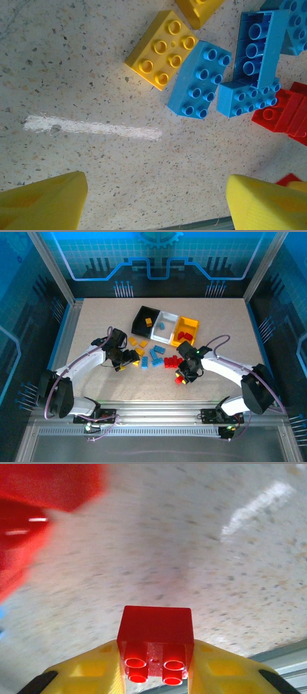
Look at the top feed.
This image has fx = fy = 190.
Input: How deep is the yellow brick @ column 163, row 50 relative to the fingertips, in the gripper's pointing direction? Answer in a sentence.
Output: The yellow brick @ column 163, row 50 lies ahead of the gripper tips, along the gripper axis, by 6.9cm.
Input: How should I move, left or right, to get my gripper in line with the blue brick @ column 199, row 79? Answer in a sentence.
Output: For alignment with the blue brick @ column 199, row 79, the direction of travel is right.
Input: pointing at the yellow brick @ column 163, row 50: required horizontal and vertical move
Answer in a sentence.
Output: The lateral and vertical move bringing the gripper in line with the yellow brick @ column 163, row 50 is 0.4cm right and 5.4cm up.
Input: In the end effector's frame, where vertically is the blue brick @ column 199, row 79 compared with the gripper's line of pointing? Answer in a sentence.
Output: To bring the jaws onto the blue brick @ column 199, row 79 vertically in the wrist view, the gripper should travel 3.0cm up.
